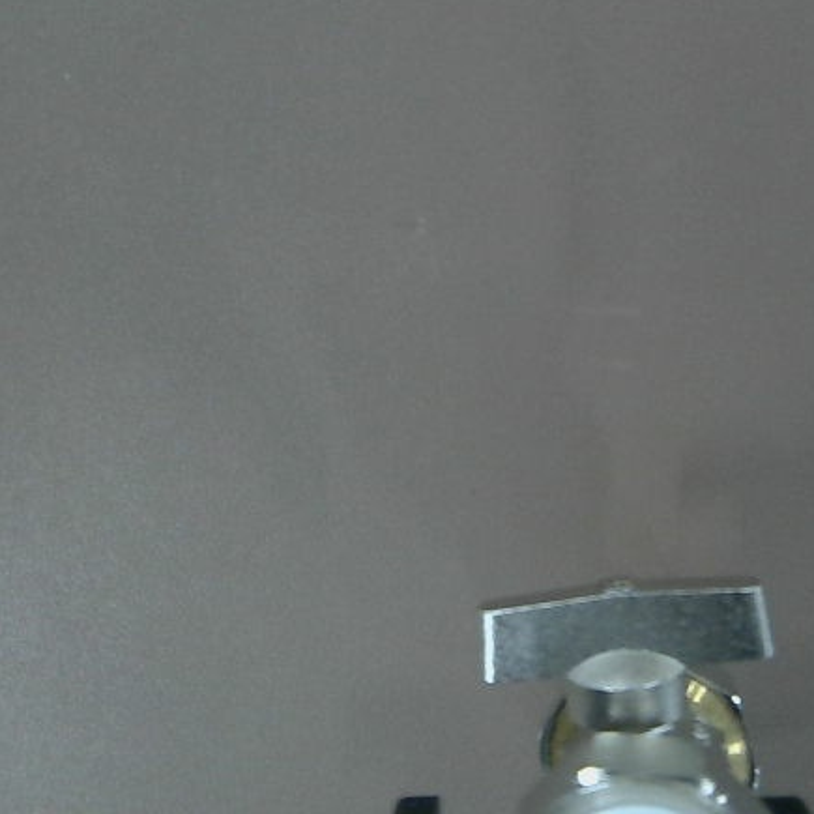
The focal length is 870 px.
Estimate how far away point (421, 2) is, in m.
0.20
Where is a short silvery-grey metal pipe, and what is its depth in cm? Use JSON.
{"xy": [624, 687], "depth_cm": 15.1}
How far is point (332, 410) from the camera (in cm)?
20.8
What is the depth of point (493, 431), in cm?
20.5
